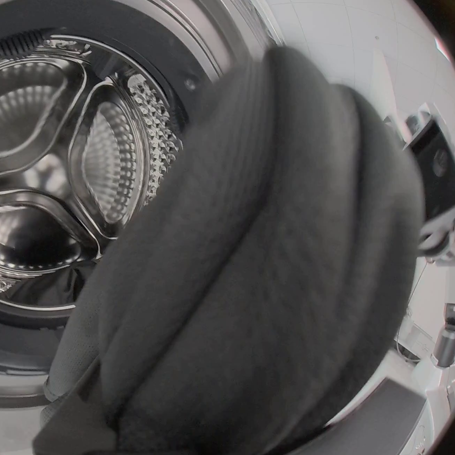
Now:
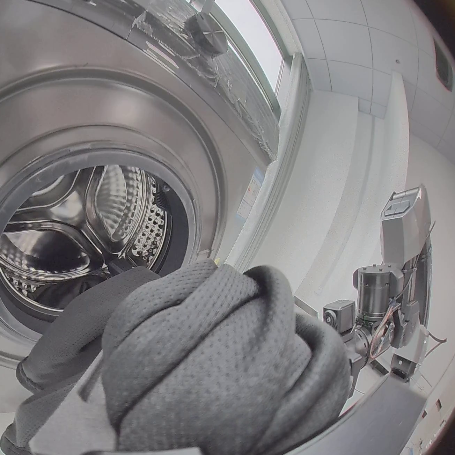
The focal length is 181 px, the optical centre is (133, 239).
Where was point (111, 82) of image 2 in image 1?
out of view
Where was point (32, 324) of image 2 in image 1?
out of view
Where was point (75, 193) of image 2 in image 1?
[57, 157]
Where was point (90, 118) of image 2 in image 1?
out of view
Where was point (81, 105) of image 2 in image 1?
out of view
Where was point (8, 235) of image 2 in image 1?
out of view
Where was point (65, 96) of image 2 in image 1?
out of view
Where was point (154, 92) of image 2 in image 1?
out of view
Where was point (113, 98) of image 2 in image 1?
out of view
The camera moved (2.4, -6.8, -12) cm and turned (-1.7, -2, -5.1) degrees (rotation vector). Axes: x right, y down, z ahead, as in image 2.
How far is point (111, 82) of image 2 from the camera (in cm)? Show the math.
In image 1: out of view, so can't triangulate
Depth ≈ 13.5 cm
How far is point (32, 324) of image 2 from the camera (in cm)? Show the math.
In image 1: out of view, so can't triangulate
Depth ≈ 24.4 cm
